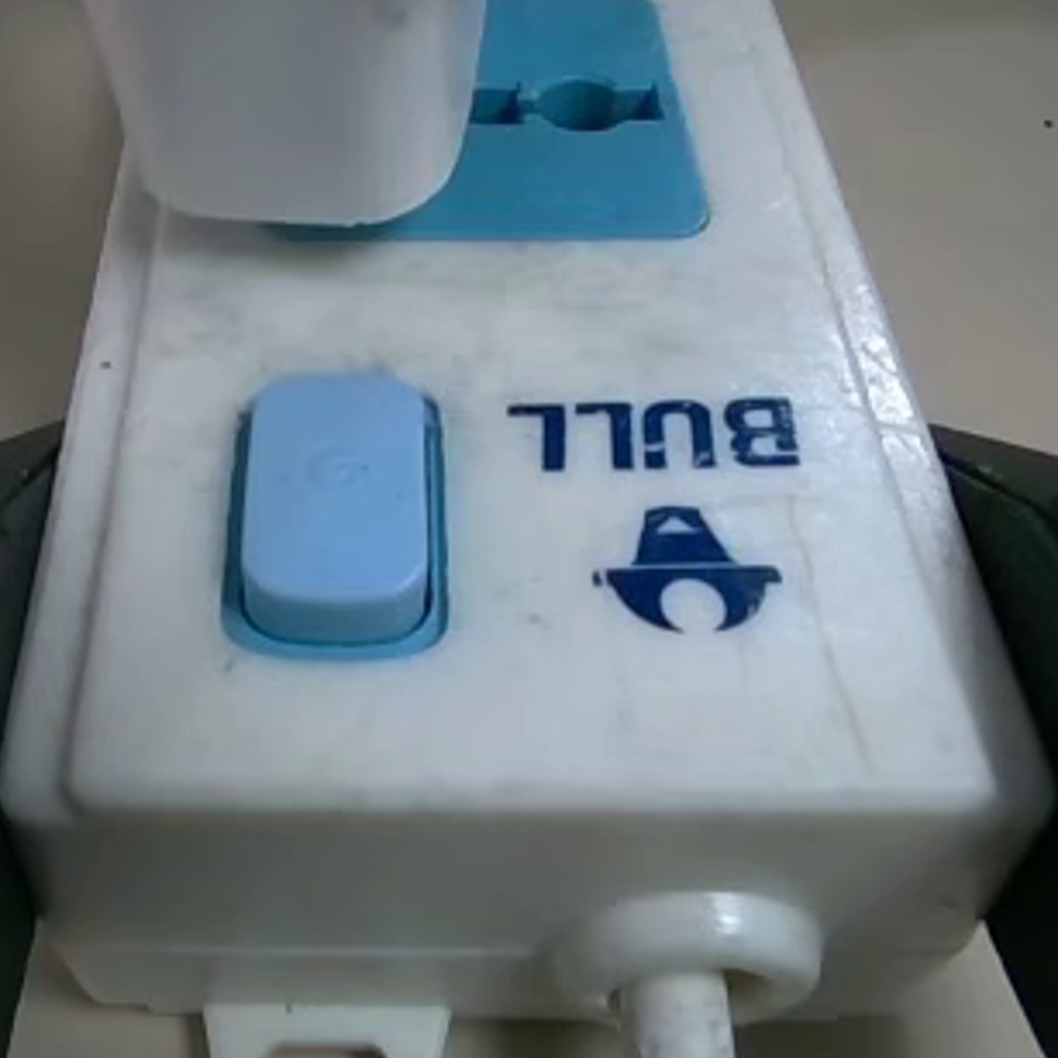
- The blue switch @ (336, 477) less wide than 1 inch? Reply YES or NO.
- YES
